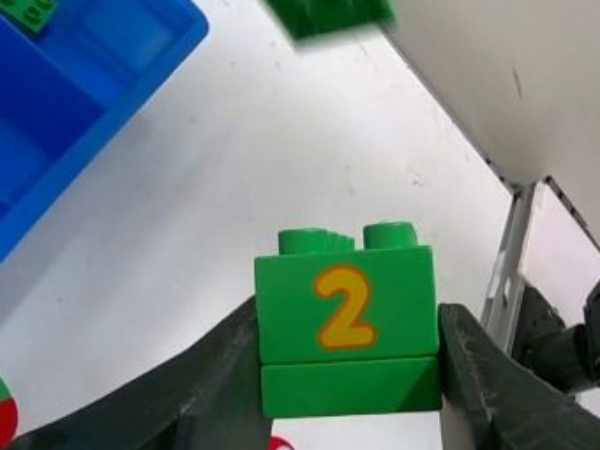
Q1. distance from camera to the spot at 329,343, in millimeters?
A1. 121

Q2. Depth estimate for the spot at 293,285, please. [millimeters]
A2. 123

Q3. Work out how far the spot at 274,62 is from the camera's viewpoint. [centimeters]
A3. 60.3

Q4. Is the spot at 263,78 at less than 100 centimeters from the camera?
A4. Yes

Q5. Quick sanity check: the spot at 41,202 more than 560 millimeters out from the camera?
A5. No

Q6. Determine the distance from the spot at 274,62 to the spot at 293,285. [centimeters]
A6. 50.3

